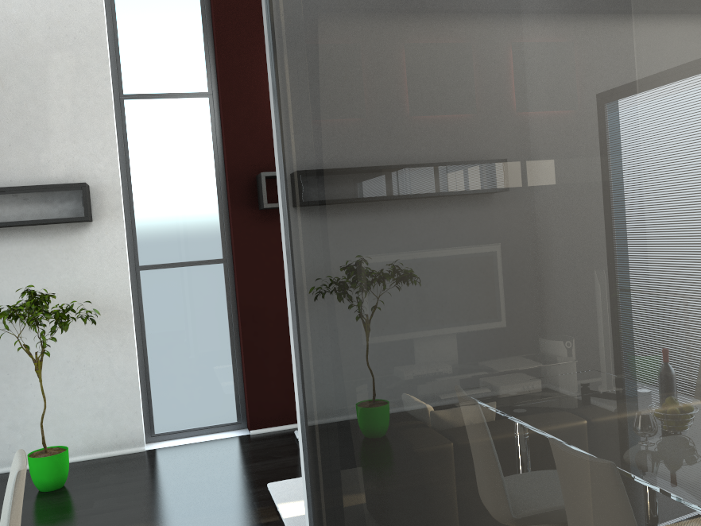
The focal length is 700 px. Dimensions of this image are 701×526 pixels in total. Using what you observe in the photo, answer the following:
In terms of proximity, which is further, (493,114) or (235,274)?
(235,274)

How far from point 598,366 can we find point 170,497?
187 inches

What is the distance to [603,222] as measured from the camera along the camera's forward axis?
57 centimetres

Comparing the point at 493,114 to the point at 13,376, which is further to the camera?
the point at 13,376

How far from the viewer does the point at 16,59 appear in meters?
5.70

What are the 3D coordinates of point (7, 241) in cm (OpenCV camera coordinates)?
(-278, -18, 572)

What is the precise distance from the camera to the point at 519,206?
0.70 m

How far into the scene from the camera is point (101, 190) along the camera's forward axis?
5.90 m

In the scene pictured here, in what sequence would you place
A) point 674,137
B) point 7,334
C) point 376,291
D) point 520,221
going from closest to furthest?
point 674,137
point 520,221
point 376,291
point 7,334

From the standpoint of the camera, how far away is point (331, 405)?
1.61 m

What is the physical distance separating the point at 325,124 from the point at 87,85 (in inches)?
199

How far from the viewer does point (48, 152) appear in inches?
228

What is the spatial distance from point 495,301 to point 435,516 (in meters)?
0.41

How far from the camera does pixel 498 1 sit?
0.70m

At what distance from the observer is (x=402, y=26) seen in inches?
38.0

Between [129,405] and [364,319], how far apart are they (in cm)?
520

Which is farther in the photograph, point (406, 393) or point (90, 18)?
point (90, 18)

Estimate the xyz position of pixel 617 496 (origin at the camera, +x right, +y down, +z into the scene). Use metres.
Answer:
(0.22, 0.19, 0.59)

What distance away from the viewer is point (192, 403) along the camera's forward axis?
250 inches

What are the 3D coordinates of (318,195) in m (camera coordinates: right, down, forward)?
(-0.07, -0.15, 1.55)

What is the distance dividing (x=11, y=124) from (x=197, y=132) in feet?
4.93

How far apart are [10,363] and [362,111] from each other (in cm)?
546

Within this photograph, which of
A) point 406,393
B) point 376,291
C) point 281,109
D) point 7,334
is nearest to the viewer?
point 406,393
